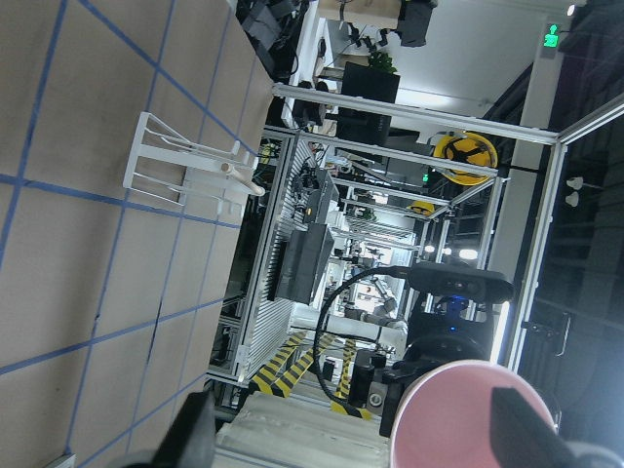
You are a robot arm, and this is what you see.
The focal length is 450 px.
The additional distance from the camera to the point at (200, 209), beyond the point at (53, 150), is twenty-one inches.
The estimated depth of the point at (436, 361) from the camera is fourteen inches.
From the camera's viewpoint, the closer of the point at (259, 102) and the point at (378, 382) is the point at (378, 382).
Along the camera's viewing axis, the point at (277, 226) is eighty-one inches out.
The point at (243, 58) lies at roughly forty-six inches from the camera.
